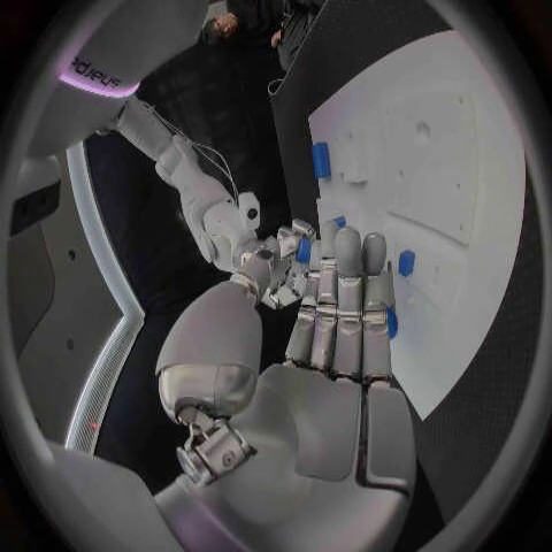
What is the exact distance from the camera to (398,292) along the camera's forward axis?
191mm

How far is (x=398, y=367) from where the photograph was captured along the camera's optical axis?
0.684ft

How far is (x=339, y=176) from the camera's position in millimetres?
264

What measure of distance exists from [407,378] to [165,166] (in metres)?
0.647

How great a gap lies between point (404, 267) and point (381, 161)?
0.114 metres

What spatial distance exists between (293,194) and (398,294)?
0.487m

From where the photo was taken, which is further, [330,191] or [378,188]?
[330,191]

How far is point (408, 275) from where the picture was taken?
0.157m

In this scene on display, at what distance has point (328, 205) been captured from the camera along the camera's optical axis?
33.6 cm

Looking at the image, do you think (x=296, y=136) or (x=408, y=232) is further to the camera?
(x=296, y=136)

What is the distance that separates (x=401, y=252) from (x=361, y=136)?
0.145 metres

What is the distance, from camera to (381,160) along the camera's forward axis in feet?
0.511

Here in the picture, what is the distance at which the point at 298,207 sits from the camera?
1.856 feet

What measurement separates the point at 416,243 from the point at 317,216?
0.311m

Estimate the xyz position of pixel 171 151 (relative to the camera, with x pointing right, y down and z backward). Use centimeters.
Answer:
(-28.1, -26.7, -30.3)

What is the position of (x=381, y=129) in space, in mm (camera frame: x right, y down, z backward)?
(129, -148, -135)

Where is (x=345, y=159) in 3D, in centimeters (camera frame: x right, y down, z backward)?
(11.6, -16.1, -22.3)

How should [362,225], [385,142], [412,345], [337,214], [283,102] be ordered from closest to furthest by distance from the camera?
[385,142]
[412,345]
[362,225]
[337,214]
[283,102]

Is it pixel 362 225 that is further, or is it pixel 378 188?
pixel 362 225

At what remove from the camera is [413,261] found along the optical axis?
0.476 ft

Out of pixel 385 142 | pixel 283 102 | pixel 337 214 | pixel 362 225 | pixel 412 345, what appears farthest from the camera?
pixel 283 102

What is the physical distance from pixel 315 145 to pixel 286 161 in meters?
0.318

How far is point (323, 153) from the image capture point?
0.263 m
